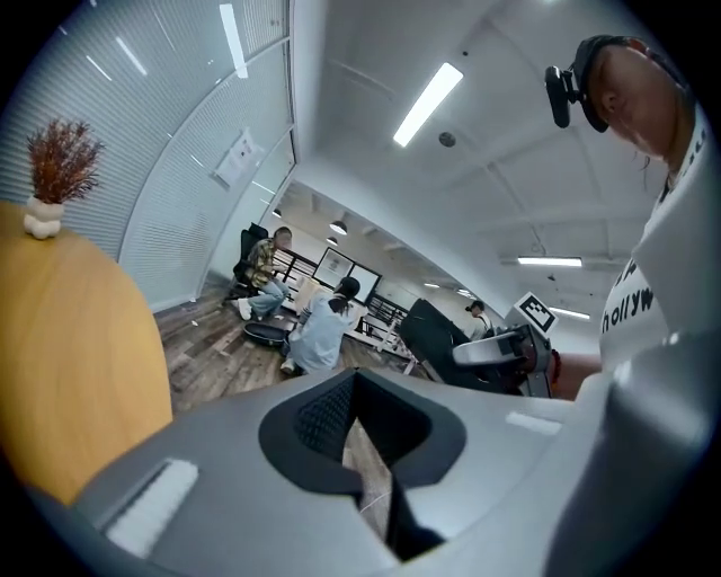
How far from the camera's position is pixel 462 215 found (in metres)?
3.123

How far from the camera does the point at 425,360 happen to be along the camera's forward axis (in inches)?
7.55

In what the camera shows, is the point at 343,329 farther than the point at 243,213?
No

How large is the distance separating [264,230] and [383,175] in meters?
2.227

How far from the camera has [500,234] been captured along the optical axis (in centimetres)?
297.6

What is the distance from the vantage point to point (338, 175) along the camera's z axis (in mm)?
2614

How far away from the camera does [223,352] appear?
107.2 cm

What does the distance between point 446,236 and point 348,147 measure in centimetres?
250.2

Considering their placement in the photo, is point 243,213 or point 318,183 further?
point 318,183

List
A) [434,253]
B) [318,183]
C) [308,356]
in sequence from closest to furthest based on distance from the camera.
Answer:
1. [308,356]
2. [318,183]
3. [434,253]

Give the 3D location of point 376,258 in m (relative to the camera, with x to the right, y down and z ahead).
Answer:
(0.455, -0.621, 3.923)

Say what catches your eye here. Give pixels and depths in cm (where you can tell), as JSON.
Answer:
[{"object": "telephone", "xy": [434, 333], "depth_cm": 19.4}, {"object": "table", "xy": [68, 337]}]

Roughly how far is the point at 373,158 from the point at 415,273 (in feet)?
8.854

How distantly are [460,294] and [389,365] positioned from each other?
8.544ft

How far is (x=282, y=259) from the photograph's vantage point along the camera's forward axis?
272.7 cm

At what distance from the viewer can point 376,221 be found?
2826 millimetres

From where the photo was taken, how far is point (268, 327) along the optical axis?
1693 millimetres

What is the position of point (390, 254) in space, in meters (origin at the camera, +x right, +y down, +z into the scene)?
(0.784, -0.739, 3.961)
